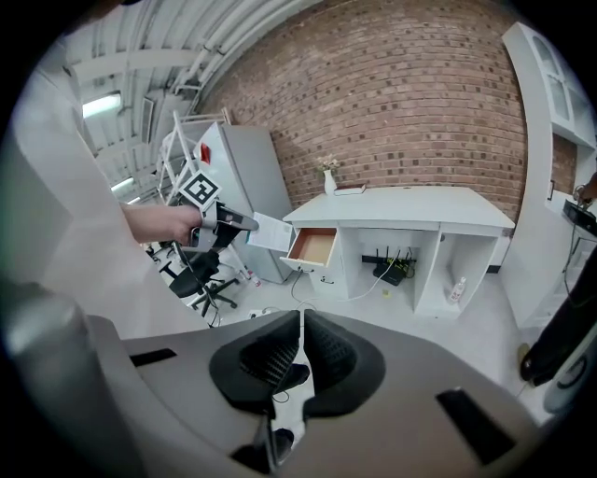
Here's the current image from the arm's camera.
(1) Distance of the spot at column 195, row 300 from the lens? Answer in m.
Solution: 1.537
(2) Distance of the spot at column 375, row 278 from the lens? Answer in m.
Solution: 1.196
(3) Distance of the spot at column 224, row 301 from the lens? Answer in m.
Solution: 1.359
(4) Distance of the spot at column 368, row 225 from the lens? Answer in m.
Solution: 0.661
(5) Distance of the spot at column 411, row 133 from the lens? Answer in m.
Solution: 0.716
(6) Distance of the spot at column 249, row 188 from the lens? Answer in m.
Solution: 1.104
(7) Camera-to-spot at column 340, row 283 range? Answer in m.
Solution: 1.048
